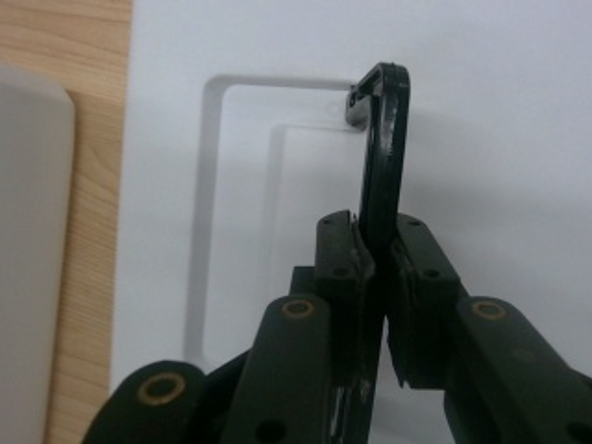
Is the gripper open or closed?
It is closed on a dark object.
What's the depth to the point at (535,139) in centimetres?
11.7 cm, roughly.
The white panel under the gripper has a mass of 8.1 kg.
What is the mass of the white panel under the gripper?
8.1 kg
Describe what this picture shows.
A black robot gripper is over a smooth white surface with a recessed outline, with a long dark object between its fingers and some wood-grain surface visible on the left.
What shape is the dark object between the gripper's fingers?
Long and thin with a hooked end
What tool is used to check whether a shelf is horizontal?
A spirit level
